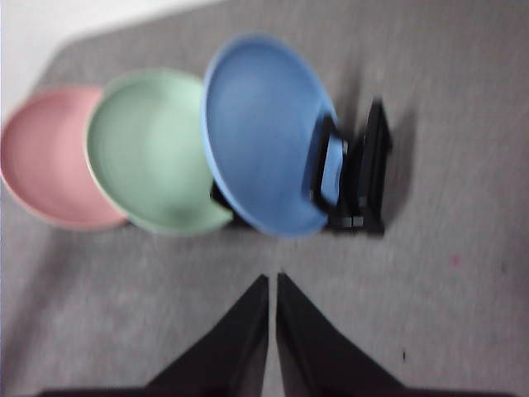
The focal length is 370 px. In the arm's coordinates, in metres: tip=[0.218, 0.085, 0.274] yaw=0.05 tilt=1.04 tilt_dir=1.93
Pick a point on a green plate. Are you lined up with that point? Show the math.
Green plate: at (147, 165)
Going straight down, the gripper lands at: (408, 385)
Offset right in the image ≈ -0.228 m
Offset up in the image ≈ 0.227 m
Image right, in the arm's axes = (cos(yaw), sin(yaw)) = (cos(0.05), sin(0.05)) = (0.999, 0.050)
Image up, in the arm's axes = (-sin(yaw), cos(yaw)) = (-0.050, 0.999)
Move = offset right × image right + offset up × image up = -0.228 × (0.999, 0.050) + 0.227 × (-0.050, 0.999) = (-0.239, 0.215) m
Goal = tip + move = (0.218, 0.085) + (-0.239, 0.215) = (-0.021, 0.300) m
Distance to move = √((-0.239)² + 0.215²) = 0.321 m
Lined up (within 0.02 m)? 0.321 ≥ 0.02, so no
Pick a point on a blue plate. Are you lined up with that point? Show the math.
Blue plate: at (265, 101)
Going straight down, the gripper lands at: (408, 385)
Offset right in the image ≈ -0.069 m
Offset up in the image ≈ 0.244 m
Image right, in the arm's axes = (cos(yaw), sin(yaw)) = (cos(0.05), sin(0.05)) = (0.999, 0.050)
Image up, in the arm's axes = (-sin(yaw), cos(yaw)) = (-0.050, 0.999)
Move = offset right × image right + offset up × image up = -0.069 × (0.999, 0.050) + 0.244 × (-0.050, 0.999) = (-0.081, 0.240) m
Goal = tip + move = (0.218, 0.085) + (-0.081, 0.240) = (0.137, 0.325) m
Distance to move = √((-0.081)² + 0.240²) = 0.253 m
Lined up (within 0.02 m)? 0.253 ≥ 0.02, so no
